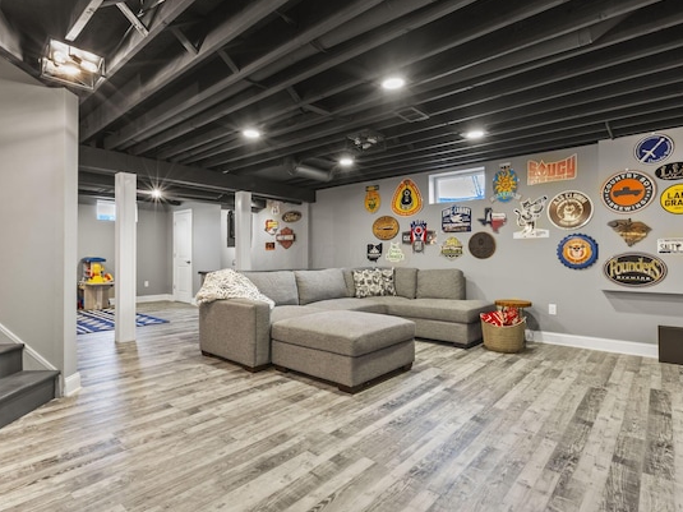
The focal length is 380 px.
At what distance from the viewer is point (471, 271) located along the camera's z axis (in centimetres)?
533

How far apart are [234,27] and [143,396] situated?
2.59m

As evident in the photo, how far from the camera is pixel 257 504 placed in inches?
64.0

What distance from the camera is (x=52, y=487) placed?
5.59 feet

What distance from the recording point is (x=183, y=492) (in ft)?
5.57

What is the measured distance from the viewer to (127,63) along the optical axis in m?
2.63

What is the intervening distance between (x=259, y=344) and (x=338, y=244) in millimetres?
3637

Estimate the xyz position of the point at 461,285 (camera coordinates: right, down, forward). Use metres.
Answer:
(1.61, 0.40, 5.22)

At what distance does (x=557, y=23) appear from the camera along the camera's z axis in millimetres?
2188

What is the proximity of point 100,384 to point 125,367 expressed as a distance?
51 centimetres

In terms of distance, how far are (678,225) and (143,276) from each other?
925 centimetres

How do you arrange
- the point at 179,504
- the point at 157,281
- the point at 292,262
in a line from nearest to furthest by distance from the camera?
the point at 179,504
the point at 292,262
the point at 157,281

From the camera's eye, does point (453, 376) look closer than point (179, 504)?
No

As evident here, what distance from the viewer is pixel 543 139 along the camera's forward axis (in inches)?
168

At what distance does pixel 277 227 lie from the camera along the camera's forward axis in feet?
24.9

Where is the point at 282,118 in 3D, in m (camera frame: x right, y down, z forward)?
(-0.57, -1.31, 3.62)

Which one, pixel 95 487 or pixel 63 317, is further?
pixel 63 317

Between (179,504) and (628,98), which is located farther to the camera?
(628,98)

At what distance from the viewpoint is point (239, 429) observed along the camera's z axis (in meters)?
2.32

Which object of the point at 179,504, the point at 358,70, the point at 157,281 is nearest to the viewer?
the point at 179,504

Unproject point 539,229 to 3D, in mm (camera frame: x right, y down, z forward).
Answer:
(2434, -331, 4798)

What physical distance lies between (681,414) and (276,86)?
3620 mm

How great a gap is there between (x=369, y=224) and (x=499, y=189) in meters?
2.13
